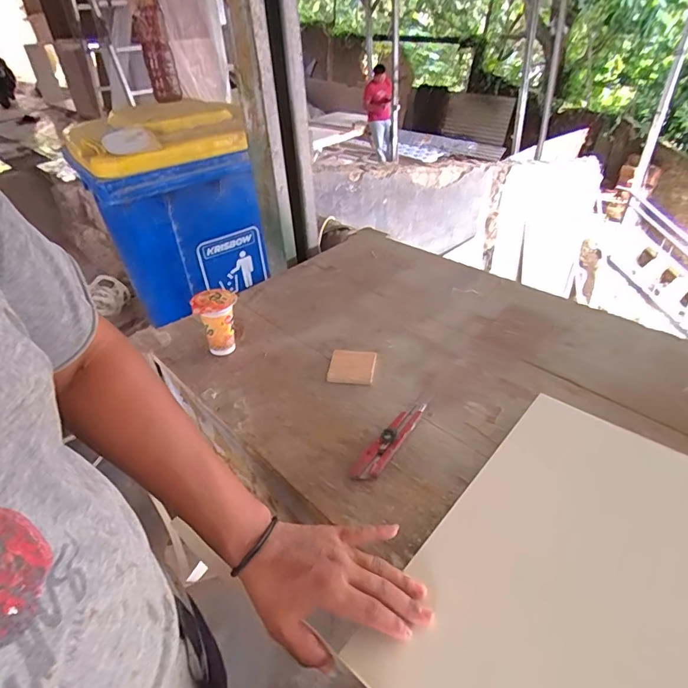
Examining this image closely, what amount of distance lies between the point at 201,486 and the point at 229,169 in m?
1.034

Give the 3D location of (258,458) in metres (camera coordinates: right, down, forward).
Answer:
(-0.111, 0.149, 0.587)

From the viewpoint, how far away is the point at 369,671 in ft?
1.172

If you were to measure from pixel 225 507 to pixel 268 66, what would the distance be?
0.777m

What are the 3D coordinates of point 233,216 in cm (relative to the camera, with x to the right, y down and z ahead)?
(-31.6, -36.3, 129.1)

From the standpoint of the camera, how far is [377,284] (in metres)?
0.913

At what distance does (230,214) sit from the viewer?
1285mm

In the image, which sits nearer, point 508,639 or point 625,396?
point 508,639

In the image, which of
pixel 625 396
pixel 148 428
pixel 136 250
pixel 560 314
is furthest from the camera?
pixel 136 250

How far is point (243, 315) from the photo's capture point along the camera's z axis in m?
0.853

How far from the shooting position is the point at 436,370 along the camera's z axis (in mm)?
689

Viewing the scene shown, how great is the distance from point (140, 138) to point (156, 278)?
0.356m

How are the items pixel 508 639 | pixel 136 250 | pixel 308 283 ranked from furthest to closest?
pixel 136 250 → pixel 308 283 → pixel 508 639

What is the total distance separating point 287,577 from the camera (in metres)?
0.370

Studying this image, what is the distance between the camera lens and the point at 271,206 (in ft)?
3.181

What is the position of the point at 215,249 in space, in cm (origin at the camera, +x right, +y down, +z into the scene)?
(-37.2, -27.4, 131.1)

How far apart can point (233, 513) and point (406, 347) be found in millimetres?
429

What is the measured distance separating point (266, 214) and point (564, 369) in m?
0.670

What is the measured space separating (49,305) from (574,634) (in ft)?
1.804

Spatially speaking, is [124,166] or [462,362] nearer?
[462,362]

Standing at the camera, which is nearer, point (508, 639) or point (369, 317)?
point (508, 639)

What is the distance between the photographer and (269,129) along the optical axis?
0.871 m

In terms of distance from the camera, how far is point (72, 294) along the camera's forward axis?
33.6 cm
